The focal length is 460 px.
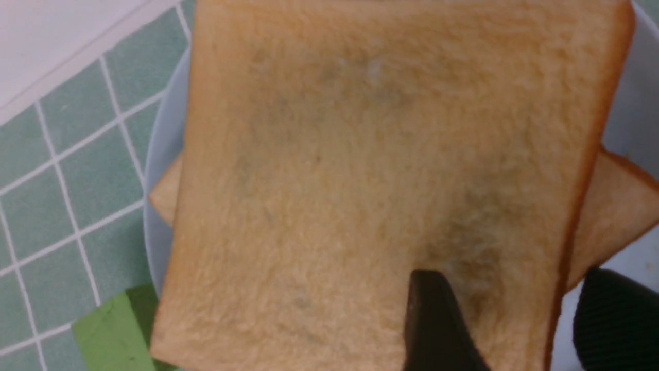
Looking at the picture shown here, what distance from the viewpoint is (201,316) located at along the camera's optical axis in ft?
0.459

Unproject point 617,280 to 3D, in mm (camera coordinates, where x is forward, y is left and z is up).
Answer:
(109, -67, -21)

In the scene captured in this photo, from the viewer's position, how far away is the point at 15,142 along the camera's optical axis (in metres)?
0.260

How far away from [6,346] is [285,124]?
243mm

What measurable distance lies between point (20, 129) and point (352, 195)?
0.226m

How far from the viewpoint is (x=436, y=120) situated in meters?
0.115

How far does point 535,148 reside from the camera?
109mm

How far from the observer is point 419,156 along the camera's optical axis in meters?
0.117

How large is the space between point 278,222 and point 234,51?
0.049 metres

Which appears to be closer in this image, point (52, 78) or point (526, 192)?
point (526, 192)

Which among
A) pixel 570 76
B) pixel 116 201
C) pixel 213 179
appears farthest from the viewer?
pixel 116 201

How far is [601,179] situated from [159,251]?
15.4cm

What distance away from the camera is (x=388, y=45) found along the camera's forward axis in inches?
4.58

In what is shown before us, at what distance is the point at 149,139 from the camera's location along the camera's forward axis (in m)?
0.224

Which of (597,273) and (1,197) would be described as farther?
(1,197)

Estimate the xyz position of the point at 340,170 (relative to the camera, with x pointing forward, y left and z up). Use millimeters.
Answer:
(124, -2, 5)

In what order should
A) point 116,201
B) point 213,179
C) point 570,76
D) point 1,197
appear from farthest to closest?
point 1,197 → point 116,201 → point 213,179 → point 570,76

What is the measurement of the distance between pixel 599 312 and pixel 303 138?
0.082m

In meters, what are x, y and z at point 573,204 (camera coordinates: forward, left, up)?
(0.108, -0.056, -0.003)

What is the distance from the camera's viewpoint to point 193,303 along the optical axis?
140 millimetres

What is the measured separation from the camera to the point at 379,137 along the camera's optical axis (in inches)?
4.72

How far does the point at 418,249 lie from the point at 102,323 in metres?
0.150
